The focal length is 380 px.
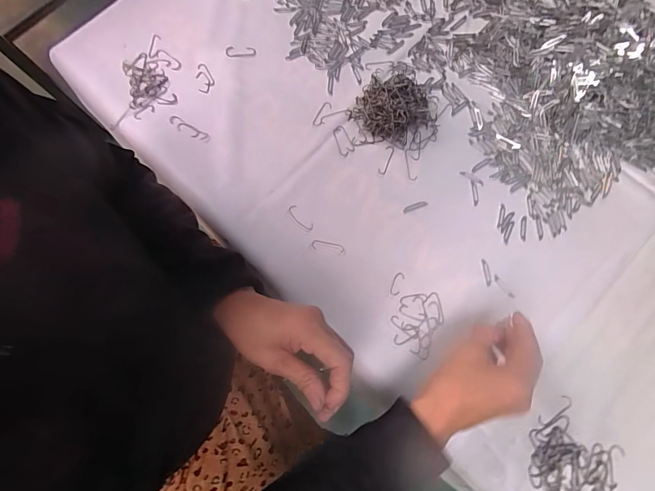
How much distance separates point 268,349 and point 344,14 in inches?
19.66

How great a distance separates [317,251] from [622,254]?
0.377 m

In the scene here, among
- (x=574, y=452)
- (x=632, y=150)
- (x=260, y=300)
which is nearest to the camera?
(x=260, y=300)

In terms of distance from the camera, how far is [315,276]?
0.473 metres

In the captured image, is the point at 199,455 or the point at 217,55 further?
the point at 217,55

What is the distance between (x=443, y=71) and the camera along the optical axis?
0.537 meters

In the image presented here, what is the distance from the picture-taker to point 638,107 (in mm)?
501

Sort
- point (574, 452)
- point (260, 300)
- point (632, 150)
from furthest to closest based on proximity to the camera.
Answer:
1. point (632, 150)
2. point (574, 452)
3. point (260, 300)

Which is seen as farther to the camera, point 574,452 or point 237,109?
point 237,109

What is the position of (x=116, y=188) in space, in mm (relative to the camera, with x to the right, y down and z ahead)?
(-189, -51, 344)

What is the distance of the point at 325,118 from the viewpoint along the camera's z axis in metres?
0.520

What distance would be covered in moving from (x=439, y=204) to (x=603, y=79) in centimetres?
27.6

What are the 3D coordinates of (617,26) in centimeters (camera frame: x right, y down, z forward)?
(38.3, -28.9, 50.6)

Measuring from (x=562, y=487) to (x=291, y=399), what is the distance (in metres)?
0.346

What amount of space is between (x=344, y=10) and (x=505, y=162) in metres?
0.322

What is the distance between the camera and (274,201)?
496 millimetres

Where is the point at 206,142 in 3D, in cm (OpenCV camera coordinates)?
(-16.3, -13.9, 51.5)

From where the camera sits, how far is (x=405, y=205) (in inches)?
19.38

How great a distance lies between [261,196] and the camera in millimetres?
498

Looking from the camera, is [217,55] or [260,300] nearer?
[260,300]

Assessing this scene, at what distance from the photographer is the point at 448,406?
316 mm

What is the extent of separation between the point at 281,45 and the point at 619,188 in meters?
0.495

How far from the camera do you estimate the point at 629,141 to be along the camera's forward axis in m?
0.500
